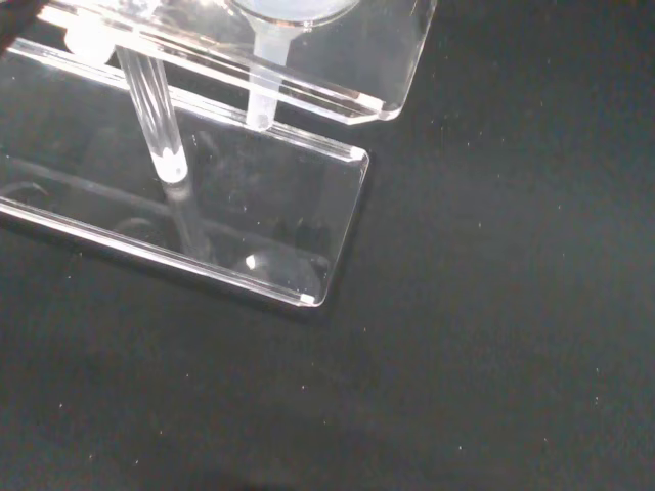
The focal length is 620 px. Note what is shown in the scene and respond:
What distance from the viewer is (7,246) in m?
0.32

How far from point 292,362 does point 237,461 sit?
0.172 ft

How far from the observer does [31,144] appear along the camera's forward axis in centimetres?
33.6

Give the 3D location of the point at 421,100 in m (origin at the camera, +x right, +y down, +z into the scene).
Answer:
(0.054, -0.087, 0.373)

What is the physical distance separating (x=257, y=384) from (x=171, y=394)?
4.1 cm

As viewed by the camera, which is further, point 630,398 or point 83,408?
point 630,398

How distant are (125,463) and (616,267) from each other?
0.27 meters

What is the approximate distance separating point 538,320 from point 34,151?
0.28 m

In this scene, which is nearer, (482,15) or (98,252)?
(98,252)

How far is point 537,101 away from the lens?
1.249ft

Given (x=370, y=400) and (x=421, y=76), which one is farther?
(x=421, y=76)

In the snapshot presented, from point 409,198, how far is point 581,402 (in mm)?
138

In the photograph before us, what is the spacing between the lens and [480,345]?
0.33 m

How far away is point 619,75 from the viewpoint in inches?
15.49

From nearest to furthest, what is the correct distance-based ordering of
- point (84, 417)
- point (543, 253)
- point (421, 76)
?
point (84, 417) < point (543, 253) < point (421, 76)

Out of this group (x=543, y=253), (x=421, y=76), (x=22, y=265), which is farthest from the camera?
(x=421, y=76)

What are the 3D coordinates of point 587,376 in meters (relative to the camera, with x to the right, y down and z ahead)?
(0.133, 0.068, 0.327)

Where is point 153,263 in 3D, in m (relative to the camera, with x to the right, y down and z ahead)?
(-0.091, 0.009, 0.323)

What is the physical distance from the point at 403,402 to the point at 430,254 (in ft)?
0.27

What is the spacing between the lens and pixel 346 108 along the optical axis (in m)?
0.17

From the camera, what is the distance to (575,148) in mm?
372

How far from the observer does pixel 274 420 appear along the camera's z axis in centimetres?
30.3

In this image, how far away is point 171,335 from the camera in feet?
1.02
